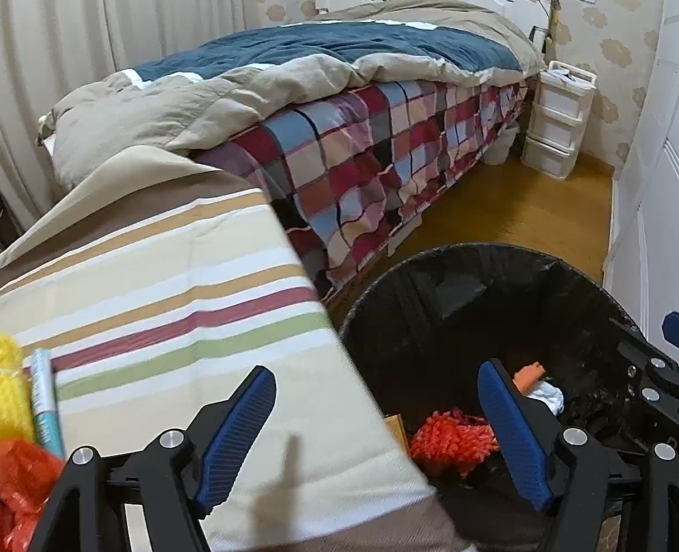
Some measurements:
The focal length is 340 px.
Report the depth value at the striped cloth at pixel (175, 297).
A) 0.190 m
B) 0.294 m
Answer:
A) 0.190 m
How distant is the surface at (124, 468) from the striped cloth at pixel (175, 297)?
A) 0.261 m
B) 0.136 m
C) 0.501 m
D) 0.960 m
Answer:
B) 0.136 m
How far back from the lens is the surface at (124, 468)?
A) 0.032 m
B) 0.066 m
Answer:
B) 0.066 m
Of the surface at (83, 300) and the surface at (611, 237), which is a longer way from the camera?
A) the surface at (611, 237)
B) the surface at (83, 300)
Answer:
A) the surface at (611, 237)
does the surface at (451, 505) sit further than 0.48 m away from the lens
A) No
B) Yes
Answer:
A) No
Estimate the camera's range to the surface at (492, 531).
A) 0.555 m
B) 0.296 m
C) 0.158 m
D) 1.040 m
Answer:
C) 0.158 m
